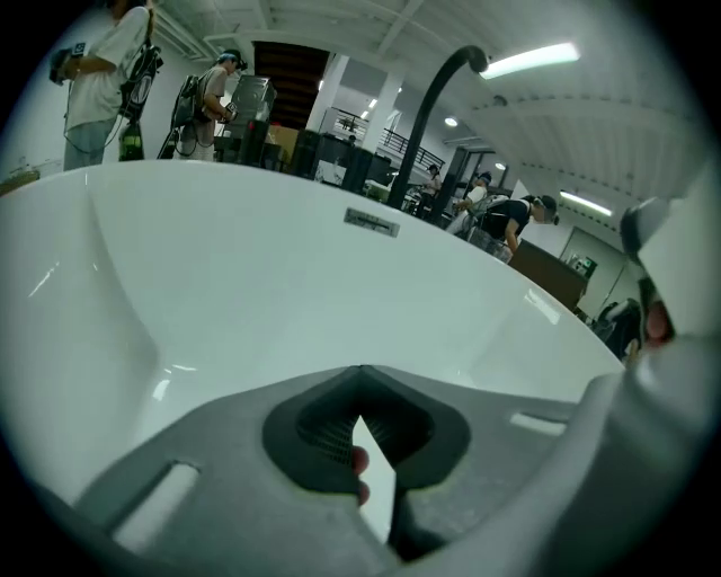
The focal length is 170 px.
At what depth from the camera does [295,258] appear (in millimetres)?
293

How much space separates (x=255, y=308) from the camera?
0.306m

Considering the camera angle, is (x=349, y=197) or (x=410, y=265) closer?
(x=349, y=197)

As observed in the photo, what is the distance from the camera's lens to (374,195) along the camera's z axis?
2.430m

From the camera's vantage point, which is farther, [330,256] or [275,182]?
[330,256]

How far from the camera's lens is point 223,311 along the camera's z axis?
0.289m

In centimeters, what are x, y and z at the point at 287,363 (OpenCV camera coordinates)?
(-18.0, 18.3, 37.8)

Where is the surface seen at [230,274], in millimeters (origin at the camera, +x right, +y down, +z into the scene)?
(-242, -26, 268)

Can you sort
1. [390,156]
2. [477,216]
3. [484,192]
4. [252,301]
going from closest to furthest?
[252,301] → [477,216] → [484,192] → [390,156]

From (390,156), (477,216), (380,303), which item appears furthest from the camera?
(390,156)

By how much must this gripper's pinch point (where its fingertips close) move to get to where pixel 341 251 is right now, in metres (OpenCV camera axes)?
(-0.045, -0.122, 0.201)

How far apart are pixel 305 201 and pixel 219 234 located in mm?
163

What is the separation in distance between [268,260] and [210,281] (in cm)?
12.7

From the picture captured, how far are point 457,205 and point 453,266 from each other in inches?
100.49

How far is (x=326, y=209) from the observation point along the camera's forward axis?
272 mm

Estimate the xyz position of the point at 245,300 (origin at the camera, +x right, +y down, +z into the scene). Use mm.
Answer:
(-228, 23, 295)

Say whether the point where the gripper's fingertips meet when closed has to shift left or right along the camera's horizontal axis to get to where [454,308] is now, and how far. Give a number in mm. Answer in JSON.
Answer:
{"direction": "right", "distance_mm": 260}

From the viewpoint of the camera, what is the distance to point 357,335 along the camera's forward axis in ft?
1.316

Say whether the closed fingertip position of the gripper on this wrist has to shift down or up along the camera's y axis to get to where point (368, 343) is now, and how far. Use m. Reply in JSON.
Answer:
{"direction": "down", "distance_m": 0.085}

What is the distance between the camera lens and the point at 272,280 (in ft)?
0.972

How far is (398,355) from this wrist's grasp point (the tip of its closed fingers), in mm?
395

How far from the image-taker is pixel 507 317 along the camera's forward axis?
1.808ft

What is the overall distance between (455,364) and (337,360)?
0.451 metres

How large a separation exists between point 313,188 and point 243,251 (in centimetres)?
16.2

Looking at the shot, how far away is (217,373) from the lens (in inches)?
13.04

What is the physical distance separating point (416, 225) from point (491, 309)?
44.0 centimetres

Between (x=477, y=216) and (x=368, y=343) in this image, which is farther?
(x=477, y=216)
